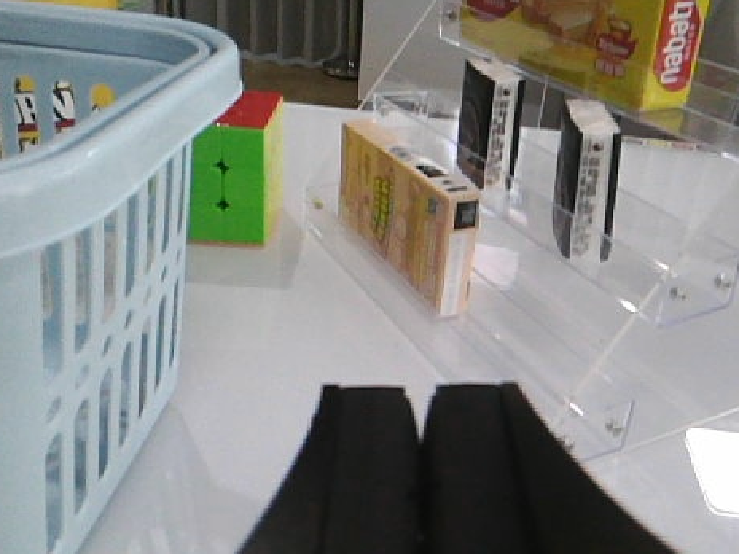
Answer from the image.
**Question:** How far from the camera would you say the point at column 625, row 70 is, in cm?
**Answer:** Its depth is about 44.0 cm.

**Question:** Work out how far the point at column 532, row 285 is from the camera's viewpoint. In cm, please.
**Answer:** About 55.3 cm from the camera.

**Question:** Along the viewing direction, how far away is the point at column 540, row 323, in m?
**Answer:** Somewhere near 0.508 m.

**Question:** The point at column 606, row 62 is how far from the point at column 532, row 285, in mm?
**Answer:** Around 168 mm, point to point.

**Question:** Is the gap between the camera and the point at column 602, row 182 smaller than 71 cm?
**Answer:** Yes.

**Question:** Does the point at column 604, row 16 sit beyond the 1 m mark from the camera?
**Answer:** No.

